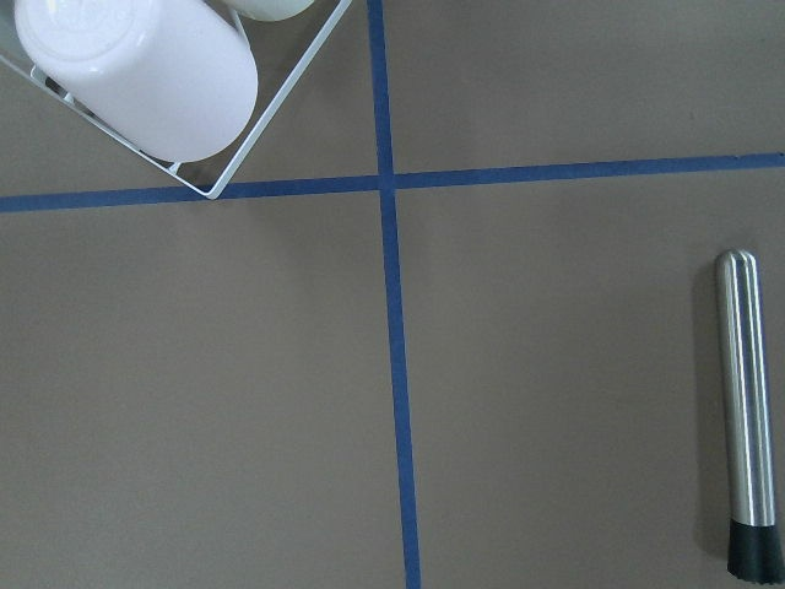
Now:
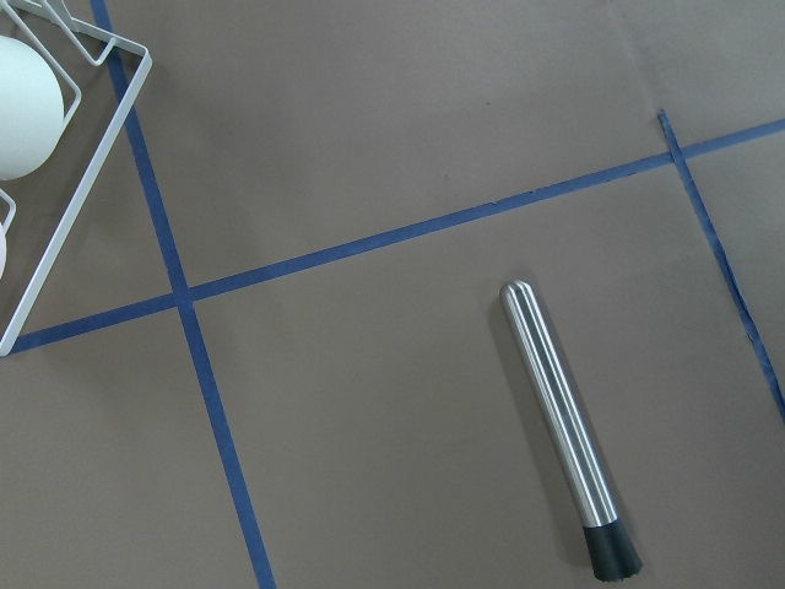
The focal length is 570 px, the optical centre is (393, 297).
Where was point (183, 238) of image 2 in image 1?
[399, 121]
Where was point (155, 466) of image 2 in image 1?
[327, 340]
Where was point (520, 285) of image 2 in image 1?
[745, 256]
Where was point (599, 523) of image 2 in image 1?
[752, 522]
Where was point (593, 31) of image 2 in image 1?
out of view
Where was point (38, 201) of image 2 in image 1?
[267, 51]
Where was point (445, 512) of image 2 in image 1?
[593, 464]
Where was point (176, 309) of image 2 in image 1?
[377, 193]
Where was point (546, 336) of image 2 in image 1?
[757, 319]
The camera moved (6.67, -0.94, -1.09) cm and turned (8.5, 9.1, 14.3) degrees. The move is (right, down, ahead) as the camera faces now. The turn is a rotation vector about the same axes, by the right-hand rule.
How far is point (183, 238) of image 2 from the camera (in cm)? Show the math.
Same point in image 1: (399, 121)
Lens distortion: small
Without the rotation = (399, 121) rotated by (-8.5, -9.1, -14.3) degrees = (277, 222)
Shift in x = 277 − 183 = 94 px
Pixels from centre = 277 − 393 = -116 px
Depth = (focal length × move right − pixels from centre × move ahead) / shift = (570 × 6.67 − (-116) × (-1.09)) / 94 = (3801.9 − 126.44) / 94 = 3675.46 / 94 = 39.1 cm
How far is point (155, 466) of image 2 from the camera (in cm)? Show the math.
Same point in image 1: (327, 340)
Lens distortion: small
Without the rotation = (327, 340) rotated by (-8.5, -9.1, -14.3) degrees = (255, 456)
Shift in x = 255 − 155 = 100 px
Pixels from centre = 255 − 393 = -138 px
Depth = (focal length × move right − pixels from centre × move ahead) / shift = (570 × 6.67 − (-138) × (-1.09)) / 100 = (3801.9 − 150.42) / 100 = 3651.48 / 100 = 36.5 cm
